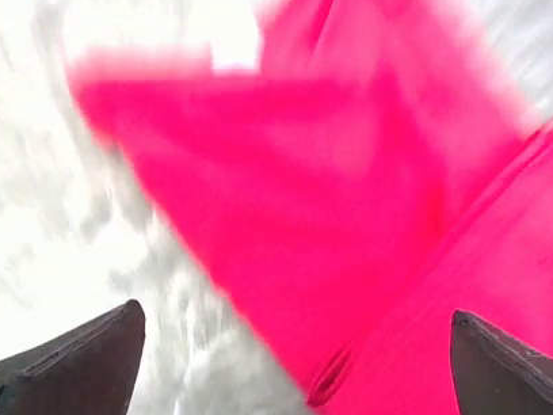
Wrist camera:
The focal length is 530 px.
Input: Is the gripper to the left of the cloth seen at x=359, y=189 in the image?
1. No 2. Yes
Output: 2. Yes
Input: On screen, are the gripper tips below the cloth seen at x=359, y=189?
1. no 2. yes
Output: 2. yes
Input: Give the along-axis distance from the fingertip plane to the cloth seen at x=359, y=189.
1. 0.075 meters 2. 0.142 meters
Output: 2. 0.142 meters
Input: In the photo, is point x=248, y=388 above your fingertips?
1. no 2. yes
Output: 1. no
